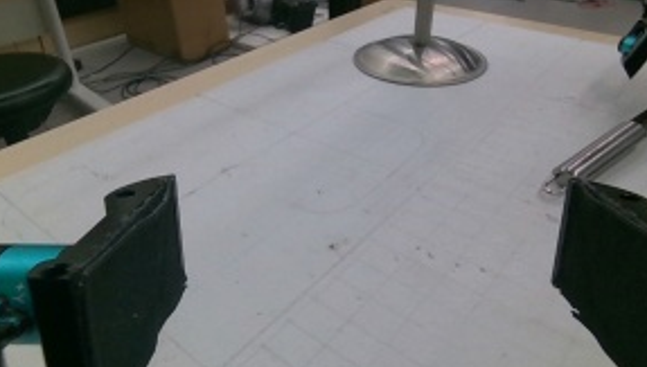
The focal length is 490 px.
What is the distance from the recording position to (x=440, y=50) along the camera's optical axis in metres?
0.56

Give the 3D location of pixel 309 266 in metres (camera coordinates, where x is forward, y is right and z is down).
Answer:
(0.289, -0.008, 0.049)

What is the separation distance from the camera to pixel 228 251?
0.988 ft

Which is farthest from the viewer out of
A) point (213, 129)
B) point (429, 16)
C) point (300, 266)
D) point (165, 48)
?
point (165, 48)

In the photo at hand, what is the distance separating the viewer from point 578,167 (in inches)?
14.19

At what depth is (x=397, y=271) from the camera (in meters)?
0.29

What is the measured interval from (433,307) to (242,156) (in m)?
0.20

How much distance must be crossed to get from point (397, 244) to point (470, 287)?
51 millimetres

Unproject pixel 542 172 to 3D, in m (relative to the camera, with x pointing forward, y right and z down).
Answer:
(0.369, 0.165, -0.008)

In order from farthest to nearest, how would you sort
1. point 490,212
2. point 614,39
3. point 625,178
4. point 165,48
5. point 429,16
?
1. point 165,48
2. point 614,39
3. point 429,16
4. point 625,178
5. point 490,212

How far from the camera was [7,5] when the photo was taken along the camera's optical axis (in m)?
1.69

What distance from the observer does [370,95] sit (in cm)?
48.5

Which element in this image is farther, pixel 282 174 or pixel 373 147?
pixel 373 147

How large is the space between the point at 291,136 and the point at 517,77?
10.44 inches

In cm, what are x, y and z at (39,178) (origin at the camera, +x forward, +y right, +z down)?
(36.9, -21.6, -0.3)

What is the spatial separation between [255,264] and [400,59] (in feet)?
1.11

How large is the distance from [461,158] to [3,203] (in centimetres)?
34.0

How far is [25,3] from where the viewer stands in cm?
172.5

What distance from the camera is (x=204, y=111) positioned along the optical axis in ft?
1.51

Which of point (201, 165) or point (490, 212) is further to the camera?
point (201, 165)

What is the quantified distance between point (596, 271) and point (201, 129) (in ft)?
1.25

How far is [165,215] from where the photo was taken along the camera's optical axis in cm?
8.9

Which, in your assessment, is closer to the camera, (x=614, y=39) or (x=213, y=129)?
(x=213, y=129)
